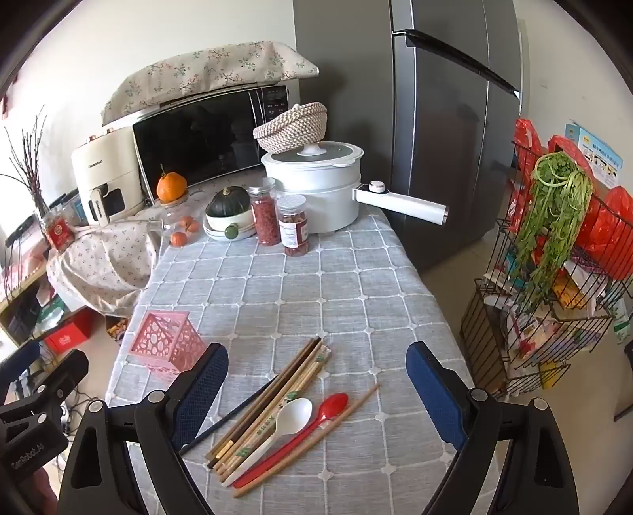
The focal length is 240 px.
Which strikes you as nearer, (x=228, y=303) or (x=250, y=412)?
(x=250, y=412)

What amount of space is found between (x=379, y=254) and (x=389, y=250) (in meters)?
0.026

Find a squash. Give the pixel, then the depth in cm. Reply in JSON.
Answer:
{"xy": [230, 210], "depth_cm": 53.6}

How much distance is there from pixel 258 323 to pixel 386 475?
29.8cm

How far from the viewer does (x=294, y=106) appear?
0.453m

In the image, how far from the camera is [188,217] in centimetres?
57.3

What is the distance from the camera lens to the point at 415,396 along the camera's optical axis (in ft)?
0.907

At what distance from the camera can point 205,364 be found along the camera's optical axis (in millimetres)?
87

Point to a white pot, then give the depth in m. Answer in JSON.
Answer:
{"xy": [317, 190], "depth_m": 0.475}

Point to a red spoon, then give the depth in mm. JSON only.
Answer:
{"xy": [313, 424], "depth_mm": 263}

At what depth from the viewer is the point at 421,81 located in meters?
0.390

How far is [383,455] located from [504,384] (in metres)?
0.396

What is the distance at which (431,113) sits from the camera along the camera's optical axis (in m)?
0.458

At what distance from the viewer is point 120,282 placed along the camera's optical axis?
0.596m

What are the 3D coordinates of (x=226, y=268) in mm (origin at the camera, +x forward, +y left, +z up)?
(496, 195, 21)

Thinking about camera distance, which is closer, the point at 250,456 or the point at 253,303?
the point at 250,456

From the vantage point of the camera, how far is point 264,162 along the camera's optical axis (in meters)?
0.490

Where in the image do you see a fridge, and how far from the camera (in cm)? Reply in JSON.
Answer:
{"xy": [447, 119], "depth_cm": 49.2}

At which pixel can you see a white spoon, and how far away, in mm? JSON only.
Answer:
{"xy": [277, 432], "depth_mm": 248}

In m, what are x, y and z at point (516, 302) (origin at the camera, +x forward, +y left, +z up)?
(0.370, -0.401, -0.049)

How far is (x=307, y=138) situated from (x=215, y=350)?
1.592ft

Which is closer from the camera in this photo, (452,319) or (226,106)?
(226,106)
